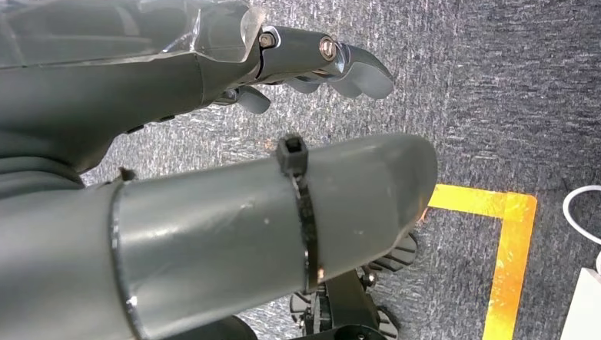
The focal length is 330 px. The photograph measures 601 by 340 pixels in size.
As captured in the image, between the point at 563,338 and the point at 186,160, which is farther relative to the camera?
the point at 186,160

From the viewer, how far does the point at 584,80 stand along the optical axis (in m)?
0.50

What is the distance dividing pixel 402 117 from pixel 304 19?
291 mm

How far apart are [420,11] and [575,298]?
1.806 feet

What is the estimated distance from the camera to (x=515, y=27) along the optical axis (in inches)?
21.02

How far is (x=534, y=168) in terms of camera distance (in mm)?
541

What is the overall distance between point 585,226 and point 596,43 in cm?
28.5

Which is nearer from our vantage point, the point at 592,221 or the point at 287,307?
the point at 592,221

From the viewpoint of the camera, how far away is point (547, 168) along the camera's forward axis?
53.3cm

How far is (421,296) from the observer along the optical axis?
64.2 centimetres

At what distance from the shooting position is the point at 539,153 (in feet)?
1.76

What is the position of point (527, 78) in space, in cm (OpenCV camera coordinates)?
(37.2, -15.0, 53.3)

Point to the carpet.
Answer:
[516,80]

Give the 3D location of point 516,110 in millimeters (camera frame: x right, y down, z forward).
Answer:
(361, -99, 544)

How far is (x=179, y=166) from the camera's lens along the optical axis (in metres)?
0.89

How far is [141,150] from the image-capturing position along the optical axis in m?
0.95

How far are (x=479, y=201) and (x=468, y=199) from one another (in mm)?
19
